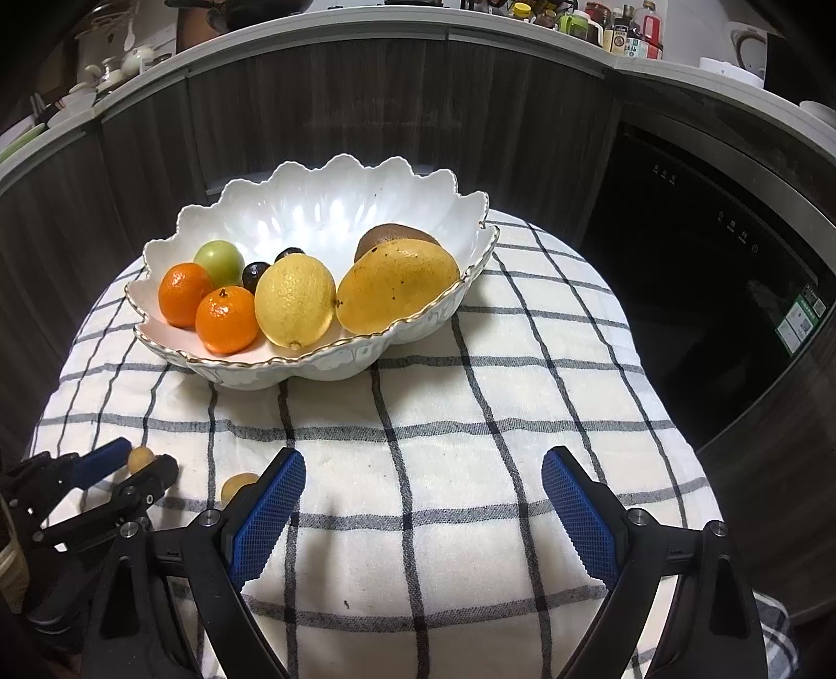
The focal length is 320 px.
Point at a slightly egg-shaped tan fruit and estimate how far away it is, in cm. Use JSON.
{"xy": [398, 277], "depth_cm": 17.1}
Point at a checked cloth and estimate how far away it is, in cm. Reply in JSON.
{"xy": [425, 555], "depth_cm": 13.5}
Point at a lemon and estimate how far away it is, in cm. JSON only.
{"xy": [297, 291], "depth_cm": 17.4}
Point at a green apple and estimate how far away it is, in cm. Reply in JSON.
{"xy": [222, 260], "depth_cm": 20.8}
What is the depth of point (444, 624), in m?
0.11
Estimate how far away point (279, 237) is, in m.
0.29
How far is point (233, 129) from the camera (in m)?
0.51
